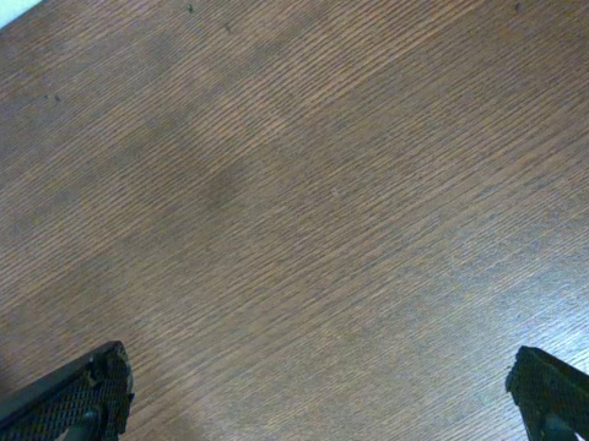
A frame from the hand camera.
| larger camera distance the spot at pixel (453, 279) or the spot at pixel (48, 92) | The spot at pixel (48, 92). |
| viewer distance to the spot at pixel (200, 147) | 23.4 centimetres. |
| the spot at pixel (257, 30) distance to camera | 23.1 centimetres. |
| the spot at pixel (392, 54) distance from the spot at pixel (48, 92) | 20.5 centimetres. |
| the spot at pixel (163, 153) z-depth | 23.7 centimetres. |
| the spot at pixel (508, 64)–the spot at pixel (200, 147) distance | 17.9 centimetres. |
